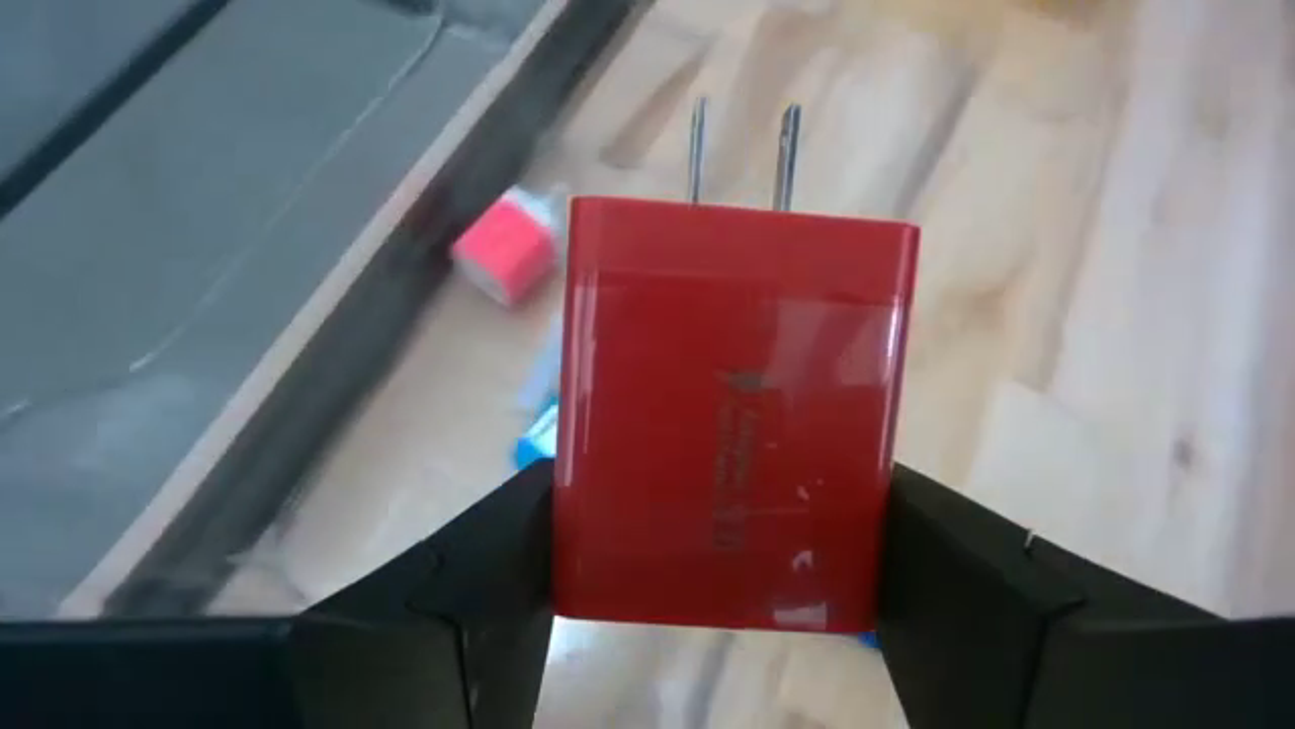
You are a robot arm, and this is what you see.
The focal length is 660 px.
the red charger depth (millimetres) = 83
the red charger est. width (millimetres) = 43
